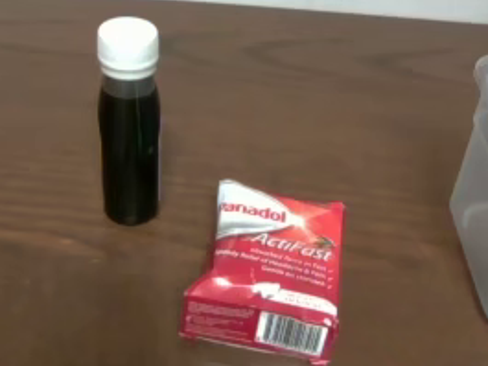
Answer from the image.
To approach the red Panadol packet at (262, 302) from the side away from the white cap at (127, 35), do I come in from the right or left, in the camera view?
A. right B. left
Answer: A. right
Should a claim that the red Panadol packet at (262, 302) takes up less space than the white cap at (127, 35) be corrected?
A. yes B. no
Answer: A. yes
If both were moved onto an empty tray, which would take up more of its surface, the white cap at (127, 35) or the red Panadol packet at (262, 302)?
A. the red Panadol packet B. the white cap
Answer: A. the red Panadol packet
Turning the image 90 degrees clockwise, in which half would the white cap at (127, 35) land, bottom or top?
A. bottom B. top
Answer: B. top
A graduated filter darkens the photo progressively toward its bottom edge. Which of the white cap at (127, 35) or the red Panadol packet at (262, 302) gets darkened more?
A. the red Panadol packet B. the white cap
Answer: A. the red Panadol packet
